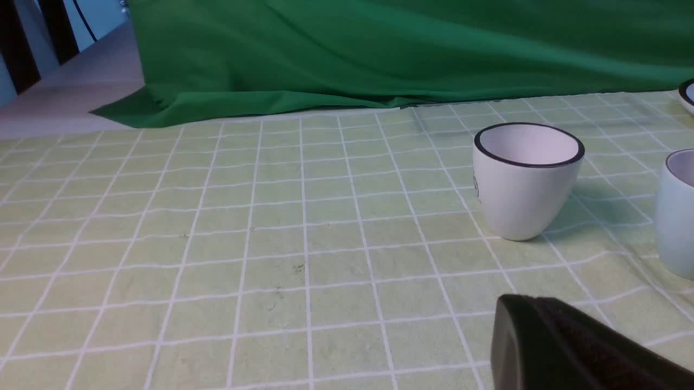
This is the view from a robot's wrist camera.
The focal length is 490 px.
What's the distance to the taller black-rimmed white cup located at column 526, row 179 from the camera position? Report lengths in mm.
Approximately 335 mm.
Taking depth into account, what's the distance between the small cup located at column 678, row 212 and the taller black-rimmed white cup located at column 526, row 179? Report lengths in mm.
About 95 mm apart.
What's the 3D distance the spot at column 328, row 223 to the spot at column 364, row 82? Report lengths in mm.
approx 269 mm
Tell me how far into the scene the spot at column 328, row 223 sits, measured from the camera. Report lengths in mm.
412 mm or so.
Can you tell me which is farther away, the small cup located at column 678, row 212 or the spot at column 159, row 233?
It's the spot at column 159, row 233.
The spot at column 521, row 201 or the spot at column 364, row 82: which one is farther away from the camera?
That would be the spot at column 364, row 82.
If you measured from the camera, would the spot at column 115, row 150 or the spot at column 65, row 334 be closer?
That would be the spot at column 65, row 334.
Calculate the distance from the spot at column 164, row 316 to the spot at column 159, row 233. Report lengths in mm.
Around 102 mm.
